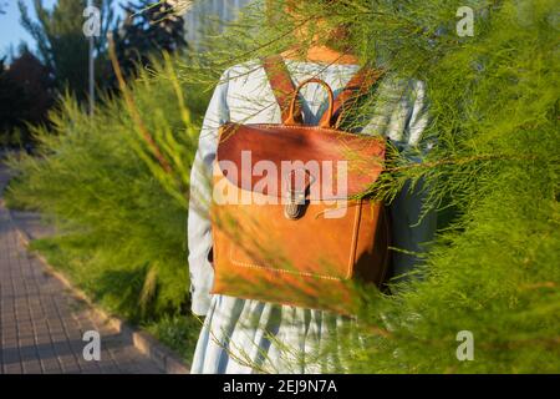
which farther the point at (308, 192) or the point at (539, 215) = the point at (308, 192)
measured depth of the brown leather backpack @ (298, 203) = 1.70 metres
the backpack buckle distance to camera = 1.69 metres
